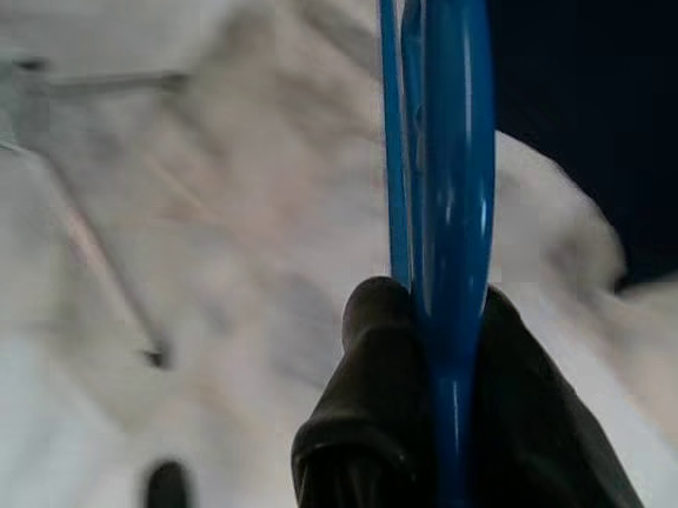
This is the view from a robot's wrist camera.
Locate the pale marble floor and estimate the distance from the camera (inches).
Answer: (211, 218), 30.3 inches
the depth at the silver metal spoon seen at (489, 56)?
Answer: This photo doesn't show any silver metal spoon.
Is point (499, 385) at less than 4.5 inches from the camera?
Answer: yep
